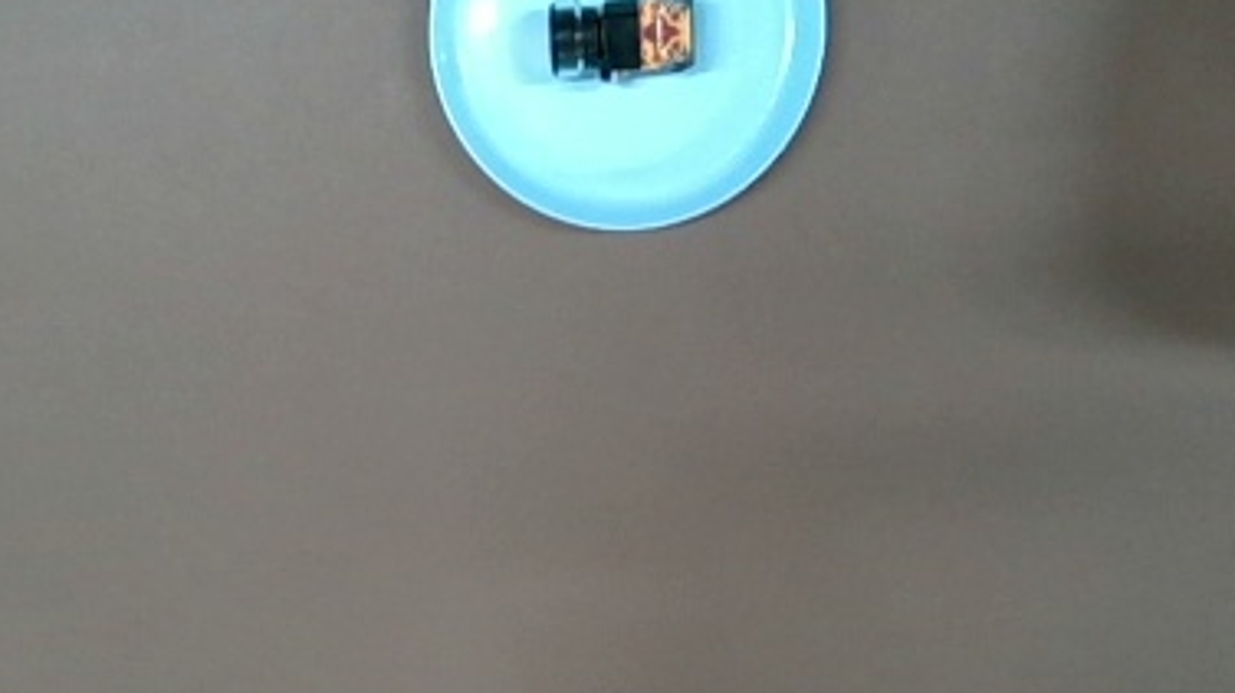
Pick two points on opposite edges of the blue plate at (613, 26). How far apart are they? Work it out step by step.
Real span ≈ 18.4 cm
Opposite edges: (431, 26), (822, 26)
Span in the image = 822 - 431 = 391 px
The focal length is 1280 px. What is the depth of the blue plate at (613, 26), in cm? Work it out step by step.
Depth = focal length * real span / span in the image = 1280 * 18.4 / 391 = 60.2 cm
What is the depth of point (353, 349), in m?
0.661
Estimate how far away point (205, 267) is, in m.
0.658
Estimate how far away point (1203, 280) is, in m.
0.617
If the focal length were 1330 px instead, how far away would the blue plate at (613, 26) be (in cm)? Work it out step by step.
Depth = focal length * real span / span in the image = 1330 * 18.4 / 391 = 62.6 cm
